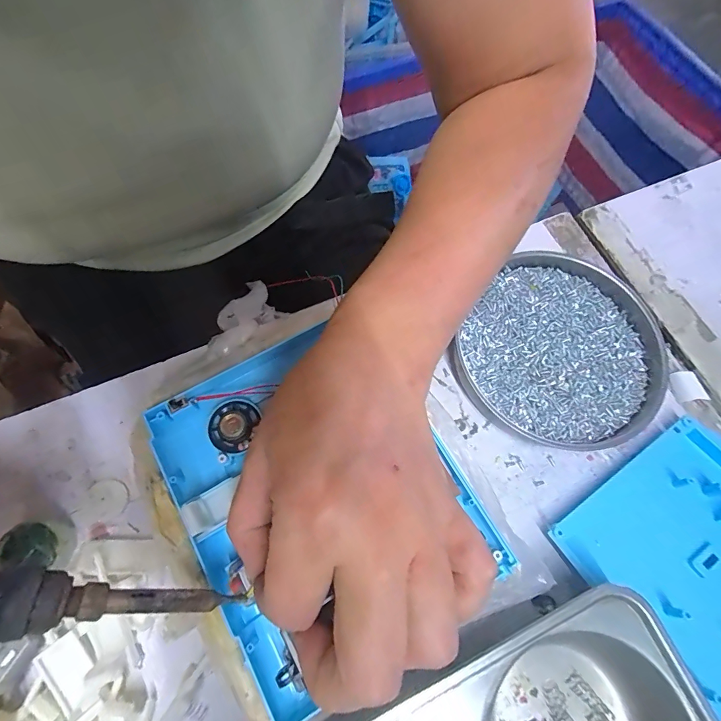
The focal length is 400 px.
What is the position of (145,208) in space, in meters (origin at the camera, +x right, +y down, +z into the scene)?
(-0.120, -0.085, 0.221)

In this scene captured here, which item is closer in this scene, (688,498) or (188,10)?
(188,10)

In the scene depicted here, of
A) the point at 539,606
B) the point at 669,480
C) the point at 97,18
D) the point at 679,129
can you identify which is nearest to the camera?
the point at 97,18

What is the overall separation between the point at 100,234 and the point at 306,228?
0.18 m

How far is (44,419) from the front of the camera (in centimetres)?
24.7

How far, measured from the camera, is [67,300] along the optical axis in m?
0.38

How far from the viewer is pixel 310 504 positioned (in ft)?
0.43

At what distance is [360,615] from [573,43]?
0.961 feet

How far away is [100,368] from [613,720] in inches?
18.07

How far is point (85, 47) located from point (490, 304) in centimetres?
25.1

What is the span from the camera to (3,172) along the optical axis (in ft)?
0.57

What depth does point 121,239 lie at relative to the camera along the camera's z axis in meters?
0.24

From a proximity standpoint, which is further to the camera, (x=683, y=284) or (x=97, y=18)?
(x=683, y=284)

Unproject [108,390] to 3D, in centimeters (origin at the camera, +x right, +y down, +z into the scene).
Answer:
(-16.3, 1.9, 25.6)

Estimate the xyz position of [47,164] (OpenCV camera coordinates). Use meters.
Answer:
(-0.141, -0.088, 0.178)

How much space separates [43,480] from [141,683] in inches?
4.96

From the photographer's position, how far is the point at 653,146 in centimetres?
90.2

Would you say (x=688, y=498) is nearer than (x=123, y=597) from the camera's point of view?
No

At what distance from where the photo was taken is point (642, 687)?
20.0cm

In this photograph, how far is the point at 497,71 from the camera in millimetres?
235

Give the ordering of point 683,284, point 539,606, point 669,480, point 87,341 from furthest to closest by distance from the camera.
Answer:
point 87,341 → point 683,284 → point 669,480 → point 539,606

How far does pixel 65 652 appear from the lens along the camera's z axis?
0.20 m

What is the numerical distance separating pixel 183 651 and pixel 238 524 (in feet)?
0.36
